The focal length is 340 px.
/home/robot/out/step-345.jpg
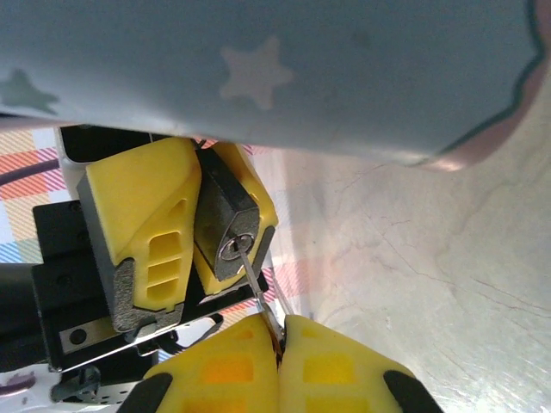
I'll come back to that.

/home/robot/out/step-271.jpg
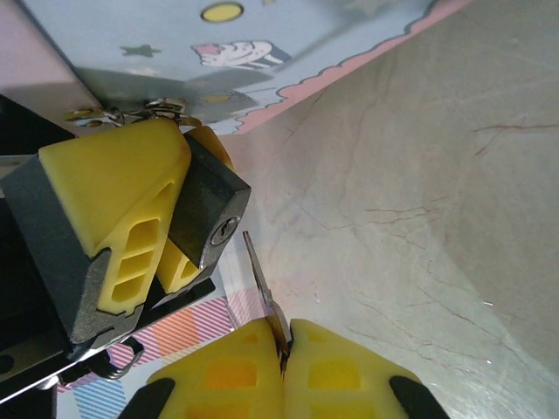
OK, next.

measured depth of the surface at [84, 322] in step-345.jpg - 5.2 in
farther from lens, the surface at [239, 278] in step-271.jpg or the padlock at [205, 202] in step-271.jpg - the surface at [239, 278] in step-271.jpg
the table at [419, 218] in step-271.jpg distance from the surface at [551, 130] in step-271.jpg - 1.7 in
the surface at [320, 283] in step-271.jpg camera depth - 7.3 in
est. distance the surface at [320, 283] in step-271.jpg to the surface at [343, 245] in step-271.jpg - 1.7 in
